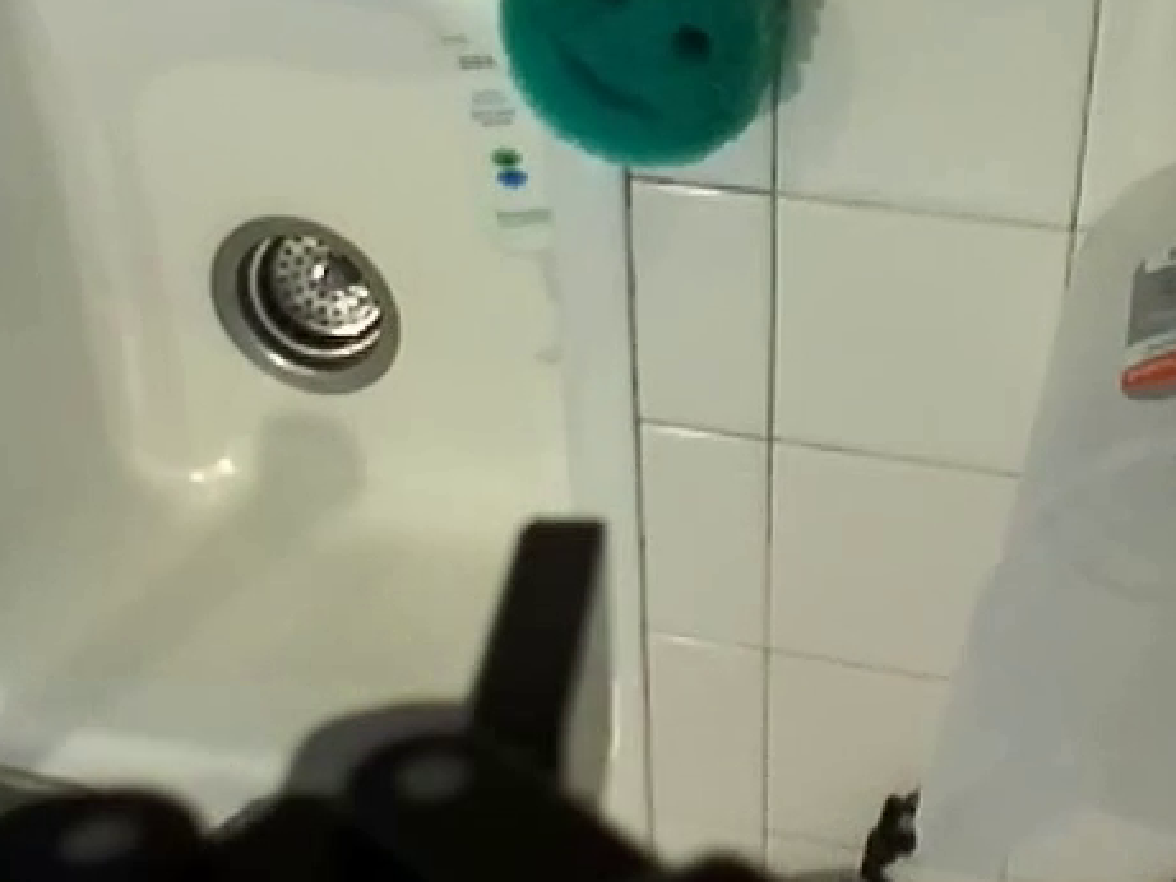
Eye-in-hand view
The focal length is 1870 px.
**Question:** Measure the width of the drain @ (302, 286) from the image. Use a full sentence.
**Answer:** A gripper closing on the drain @ (302, 286) needs an opening of about 11.4 cm.

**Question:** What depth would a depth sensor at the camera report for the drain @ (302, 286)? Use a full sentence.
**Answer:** Measured from the camera, the drain @ (302, 286) is 105.0 cm away.

